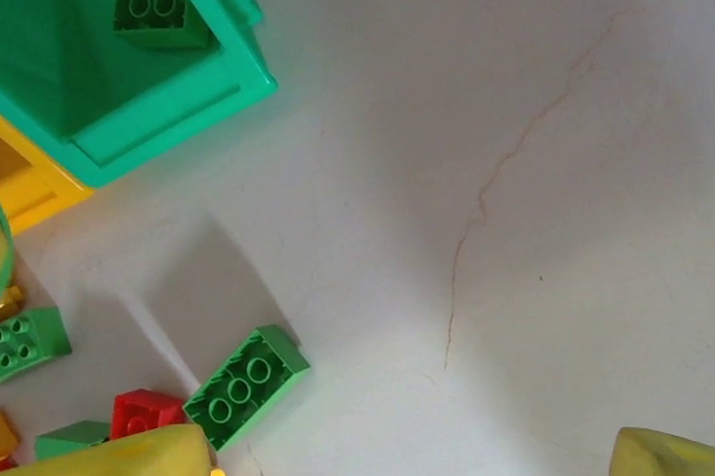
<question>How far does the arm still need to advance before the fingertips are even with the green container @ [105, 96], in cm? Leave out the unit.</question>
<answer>24.3</answer>
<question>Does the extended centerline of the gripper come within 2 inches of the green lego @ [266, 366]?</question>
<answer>nope</answer>
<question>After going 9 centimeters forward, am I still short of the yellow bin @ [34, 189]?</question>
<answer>yep</answer>
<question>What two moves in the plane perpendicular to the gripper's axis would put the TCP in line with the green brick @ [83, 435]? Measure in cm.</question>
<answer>left by 18.5, down by 14.0</answer>
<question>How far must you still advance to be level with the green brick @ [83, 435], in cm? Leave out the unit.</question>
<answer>14.2</answer>
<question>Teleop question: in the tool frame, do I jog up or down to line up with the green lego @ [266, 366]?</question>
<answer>down</answer>
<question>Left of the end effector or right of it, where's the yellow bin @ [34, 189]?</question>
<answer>left</answer>
